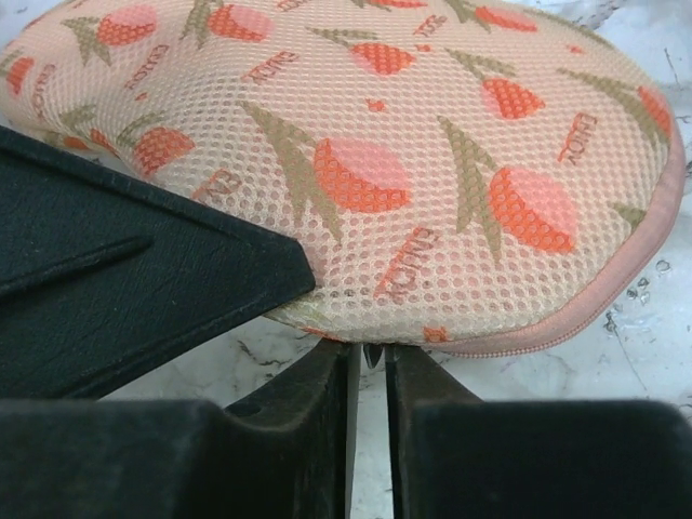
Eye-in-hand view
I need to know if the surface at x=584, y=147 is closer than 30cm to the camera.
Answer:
yes
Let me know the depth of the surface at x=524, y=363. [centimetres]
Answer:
Approximately 20.9cm.
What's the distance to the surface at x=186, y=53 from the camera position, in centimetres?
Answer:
About 15.5cm.
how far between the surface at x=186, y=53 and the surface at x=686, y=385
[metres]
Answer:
They're about 0.236m apart.
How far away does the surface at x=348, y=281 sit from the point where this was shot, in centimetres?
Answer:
I'd say 11.2cm.
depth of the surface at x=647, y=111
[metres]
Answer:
Maybe 0.134m.
